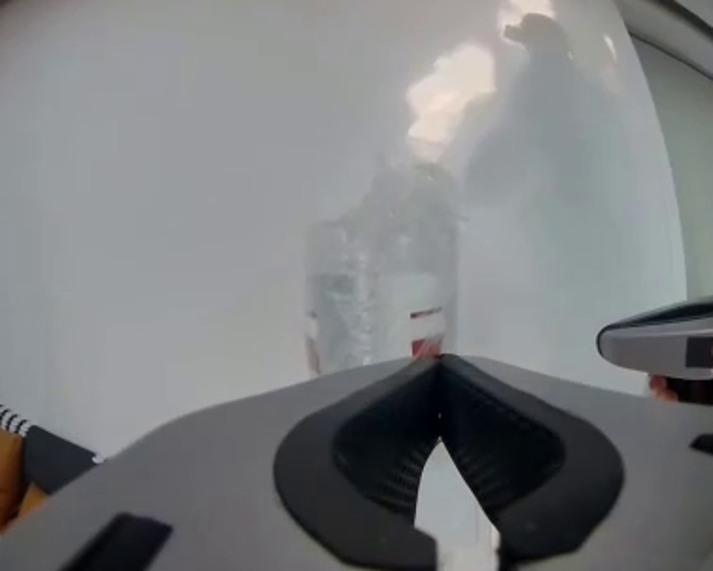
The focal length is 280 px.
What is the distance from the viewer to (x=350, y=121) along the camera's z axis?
2.218 feet

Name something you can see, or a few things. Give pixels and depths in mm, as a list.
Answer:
- bottle (381, 280): 425 mm

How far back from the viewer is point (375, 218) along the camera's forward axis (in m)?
0.445

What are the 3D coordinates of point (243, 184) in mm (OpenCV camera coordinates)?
(-290, -238, 692)

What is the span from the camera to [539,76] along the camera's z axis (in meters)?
0.643

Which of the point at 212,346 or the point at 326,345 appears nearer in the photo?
the point at 326,345

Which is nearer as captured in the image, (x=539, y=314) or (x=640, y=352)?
(x=640, y=352)

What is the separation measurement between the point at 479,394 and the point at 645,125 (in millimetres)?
1350

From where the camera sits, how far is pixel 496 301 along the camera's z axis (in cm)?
66.0

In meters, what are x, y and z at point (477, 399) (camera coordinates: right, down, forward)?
(0.036, 0.037, 0.084)

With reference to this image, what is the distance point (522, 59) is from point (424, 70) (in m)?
0.374

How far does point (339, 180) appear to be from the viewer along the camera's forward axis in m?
0.679

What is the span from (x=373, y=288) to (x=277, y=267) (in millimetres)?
339

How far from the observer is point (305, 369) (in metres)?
0.685

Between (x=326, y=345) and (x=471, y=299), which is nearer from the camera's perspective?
(x=326, y=345)

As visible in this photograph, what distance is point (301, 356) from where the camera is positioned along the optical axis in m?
0.684

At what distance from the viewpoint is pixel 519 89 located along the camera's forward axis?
0.649 meters

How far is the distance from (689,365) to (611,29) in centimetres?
159.1
